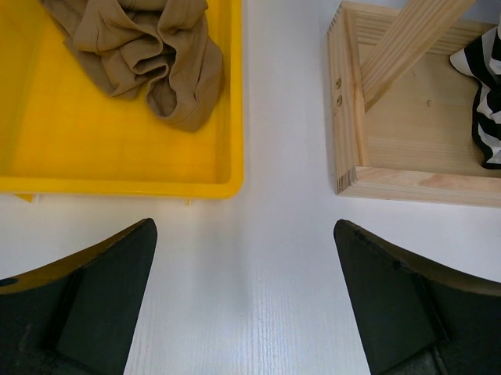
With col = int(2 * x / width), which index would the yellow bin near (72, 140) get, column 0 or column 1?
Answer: column 0
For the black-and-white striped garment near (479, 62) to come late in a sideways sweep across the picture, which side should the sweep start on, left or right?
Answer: left
